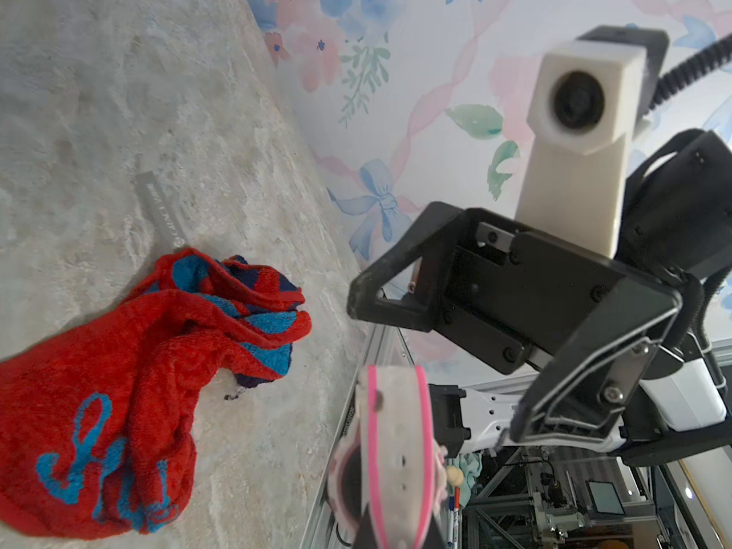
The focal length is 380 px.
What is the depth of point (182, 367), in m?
0.263
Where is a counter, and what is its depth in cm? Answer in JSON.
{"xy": [8, 125], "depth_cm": 21.4}
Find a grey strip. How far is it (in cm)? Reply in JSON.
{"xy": [160, 209], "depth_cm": 29.7}
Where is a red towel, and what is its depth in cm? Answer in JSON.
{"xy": [54, 399], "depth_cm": 19.8}
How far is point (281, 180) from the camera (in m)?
0.479
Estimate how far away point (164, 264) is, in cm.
28.1
